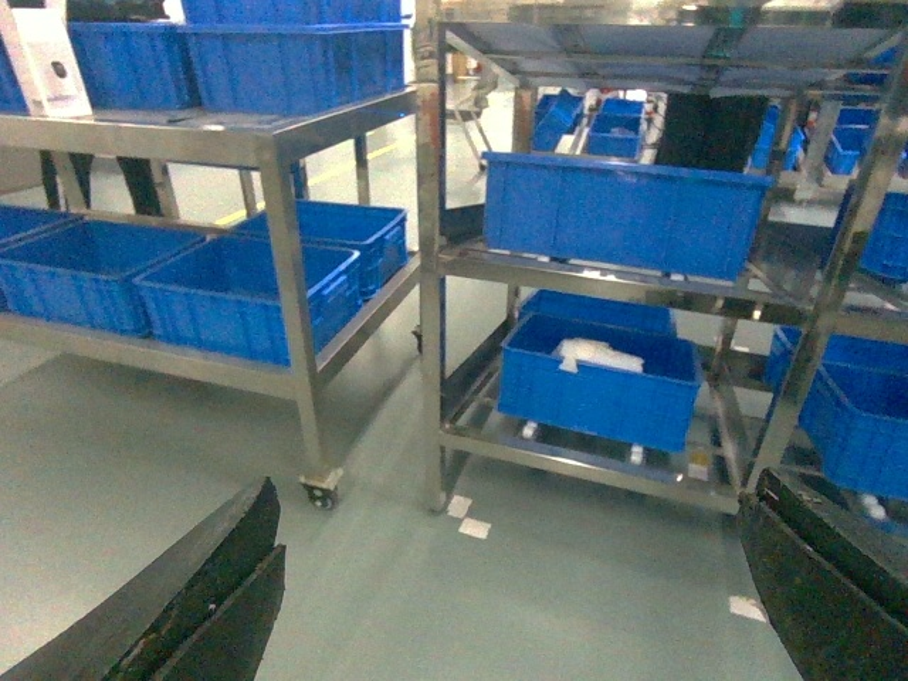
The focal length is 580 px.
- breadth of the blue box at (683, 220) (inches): 6.7
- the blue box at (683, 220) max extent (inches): 17.8
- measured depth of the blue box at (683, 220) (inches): 37.8
